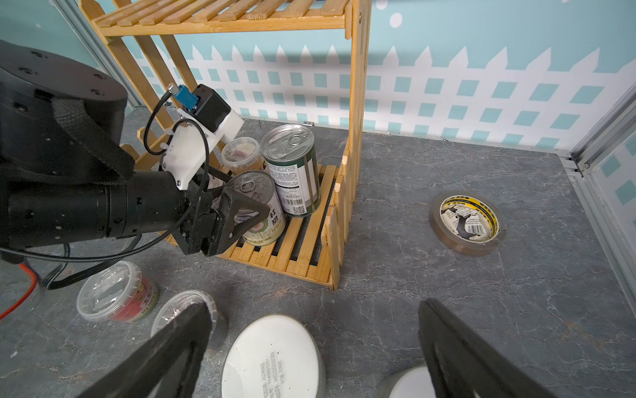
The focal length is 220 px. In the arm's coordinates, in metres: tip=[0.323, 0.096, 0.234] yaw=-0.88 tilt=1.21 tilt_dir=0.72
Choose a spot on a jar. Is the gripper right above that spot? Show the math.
Jar: pixel (272, 359)
Going straight down, the gripper lands at: (332, 378)
Gap right in the picture: about -0.049 m
Gap up in the picture: about 0.005 m
Picture right, in the arm's axes = (cos(yaw), sin(yaw)) = (cos(-0.88), sin(-0.88)) = (0.637, -0.771)
Picture up, in the arm's axes = (-sin(yaw), cos(yaw)) = (0.771, 0.637)
Move = gap right * picture right + gap up * picture up = -0.049 * (0.637, -0.771) + 0.005 * (0.771, 0.637) = (-0.027, 0.041) m
Goal = tip + move = (0.323, 0.096) + (-0.027, 0.041) = (0.296, 0.137) m
Length of the move = sqrt((-0.027)^2 + 0.041^2) = 0.049 m
Lined up (within 0.02 m)? 0.049 >= 0.02, so no
